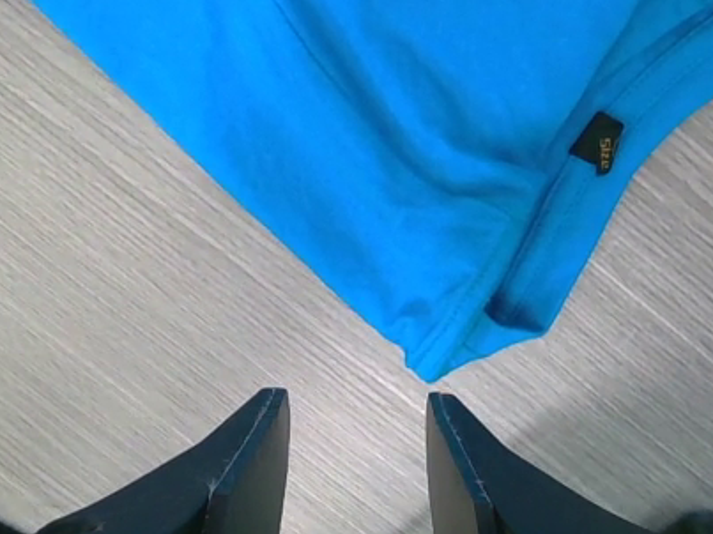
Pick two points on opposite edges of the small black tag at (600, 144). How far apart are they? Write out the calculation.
True size ≈ 1.5 cm
Endpoints: (589, 161), (615, 121)
Size in the image = √((615 - 589)² + (161 - 121)²) = 48 px
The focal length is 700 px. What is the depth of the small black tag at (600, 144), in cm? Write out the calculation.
Distance from the camera = focal length × true size / size in the image = 700 × 1.5 / 48 = 21.9 cm
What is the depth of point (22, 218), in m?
0.29
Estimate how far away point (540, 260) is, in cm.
25.3
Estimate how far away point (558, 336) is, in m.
0.27
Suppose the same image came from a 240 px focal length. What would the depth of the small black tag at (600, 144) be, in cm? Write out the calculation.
Distance from the camera = focal length × true size / size in the image = 240 × 1.5 / 48 = 7.5 cm
